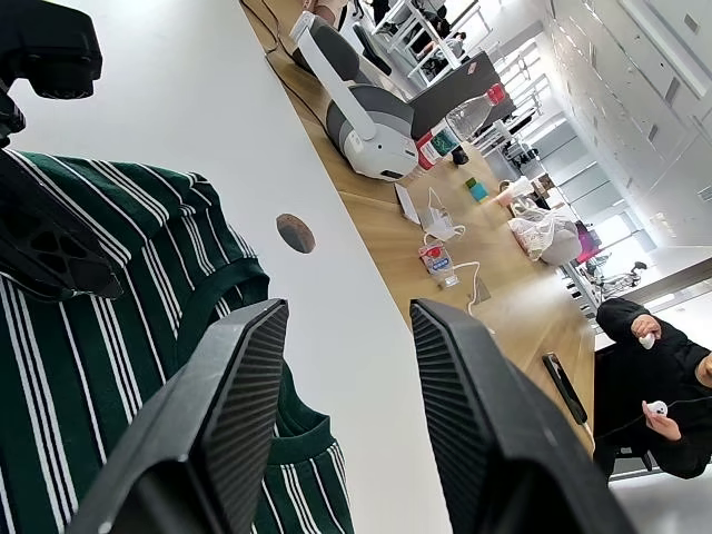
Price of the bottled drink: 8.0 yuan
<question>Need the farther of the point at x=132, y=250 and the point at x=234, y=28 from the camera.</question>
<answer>The point at x=234, y=28</answer>
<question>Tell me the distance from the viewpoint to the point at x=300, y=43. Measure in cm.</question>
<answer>50.7 cm</answer>
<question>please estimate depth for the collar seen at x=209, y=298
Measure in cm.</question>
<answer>23.8 cm</answer>
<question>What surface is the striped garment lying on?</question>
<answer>It is lying on a white tabletop.</answer>
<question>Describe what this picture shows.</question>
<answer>A black two-fingered gripper is over a white table with a dark green striped garment on it, next to a wooden table with assorted items and a person in black at the right.</answer>
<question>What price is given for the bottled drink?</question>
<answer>8.0 yuan</answer>
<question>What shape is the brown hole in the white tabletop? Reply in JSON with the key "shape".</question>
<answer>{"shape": "round"}</answer>
